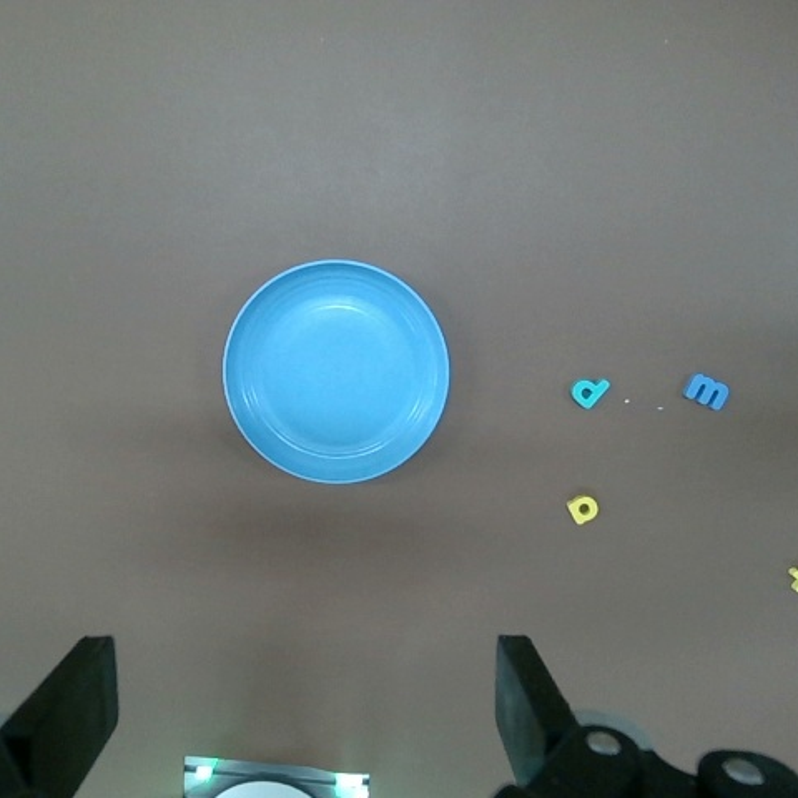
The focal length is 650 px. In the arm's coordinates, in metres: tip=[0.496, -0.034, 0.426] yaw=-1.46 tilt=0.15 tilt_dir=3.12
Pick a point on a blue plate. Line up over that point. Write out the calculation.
Blue plate: at (334, 364)
Going straight down, the gripper lands at: (346, 366)
Offset right in the image ≈ -0.010 m
Offset up in the image ≈ 0.002 m
Image right, in the arm's axes = (cos(yaw), sin(yaw)) = (cos(-1.46), sin(-1.46)) = (0.111, -0.994)
Image up, in the arm's axes = (-sin(yaw), cos(yaw)) = (0.994, 0.111)
Move = offset right × image right + offset up × image up = -0.010 × (0.111, -0.994) + 0.002 × (0.994, 0.111) = (0.001, 0.010) m
Target = tip + move = (0.496, -0.034) + (0.001, 0.010) = (0.497, -0.024) m
Distance to move = √(0.001² + 0.010²) = 0.010 m
Lined up already (within 0.02 m)? 0.010 < 0.02, so yes
